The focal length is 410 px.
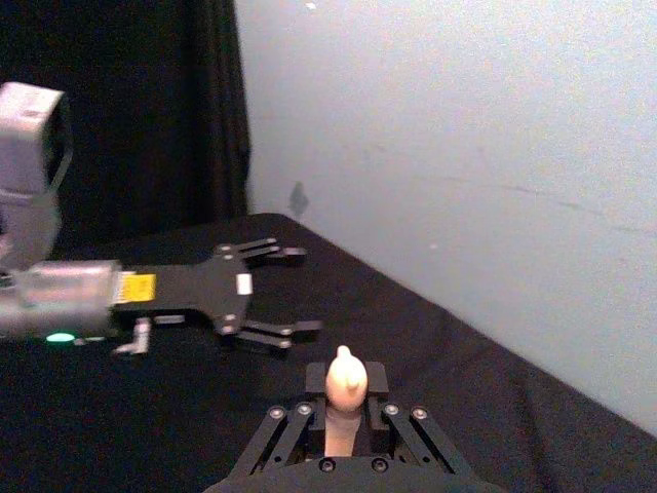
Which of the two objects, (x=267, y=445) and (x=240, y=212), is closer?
(x=267, y=445)

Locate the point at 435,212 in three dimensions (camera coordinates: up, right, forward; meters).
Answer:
(0.043, 0.136, 0.503)

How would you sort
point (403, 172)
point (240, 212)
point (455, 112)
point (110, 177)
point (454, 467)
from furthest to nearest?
point (240, 212)
point (110, 177)
point (403, 172)
point (455, 112)
point (454, 467)

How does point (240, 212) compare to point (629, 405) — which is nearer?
point (629, 405)

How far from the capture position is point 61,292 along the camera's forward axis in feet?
0.88

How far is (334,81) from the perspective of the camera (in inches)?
23.88

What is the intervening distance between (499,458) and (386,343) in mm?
163

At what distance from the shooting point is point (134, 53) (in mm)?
765

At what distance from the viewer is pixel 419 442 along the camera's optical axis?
119 millimetres

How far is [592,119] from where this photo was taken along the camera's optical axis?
13.29 inches

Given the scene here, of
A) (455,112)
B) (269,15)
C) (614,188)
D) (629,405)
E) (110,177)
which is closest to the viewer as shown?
(614,188)

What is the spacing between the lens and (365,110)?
564 mm

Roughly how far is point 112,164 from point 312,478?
2.842ft

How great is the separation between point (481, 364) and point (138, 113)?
769 mm

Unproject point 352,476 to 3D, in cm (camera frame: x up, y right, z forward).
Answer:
(-5.4, 0.6, 9.5)

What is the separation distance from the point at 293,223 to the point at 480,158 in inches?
16.80

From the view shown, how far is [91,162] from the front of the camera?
2.599 ft

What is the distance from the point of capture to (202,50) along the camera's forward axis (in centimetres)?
80.9

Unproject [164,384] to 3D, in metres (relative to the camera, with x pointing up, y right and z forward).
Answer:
(-0.135, -0.159, 0.394)

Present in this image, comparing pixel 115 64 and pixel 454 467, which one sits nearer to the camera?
pixel 454 467

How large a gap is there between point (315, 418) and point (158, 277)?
21.2 centimetres

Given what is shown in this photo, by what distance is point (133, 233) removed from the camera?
887 millimetres

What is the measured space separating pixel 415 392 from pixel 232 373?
18.3 centimetres
